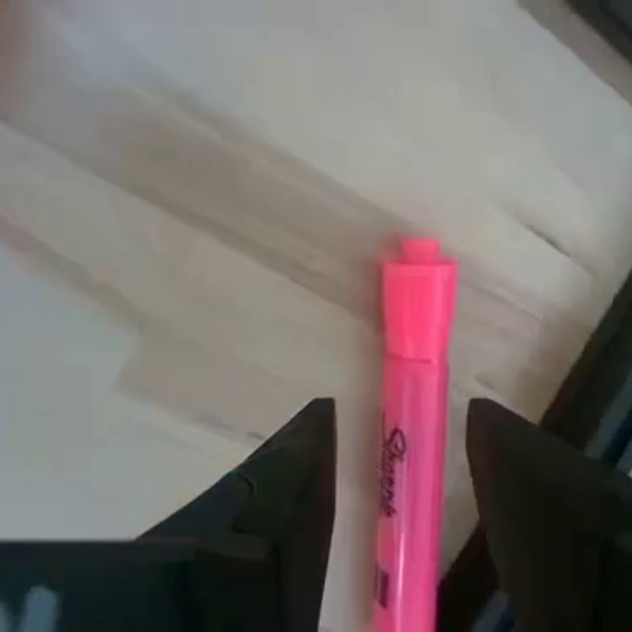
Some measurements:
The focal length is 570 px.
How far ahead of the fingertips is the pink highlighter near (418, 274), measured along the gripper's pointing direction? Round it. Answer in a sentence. The approach-axis offset between the TCP and the pink highlighter near (418, 274) is 4 centimetres.
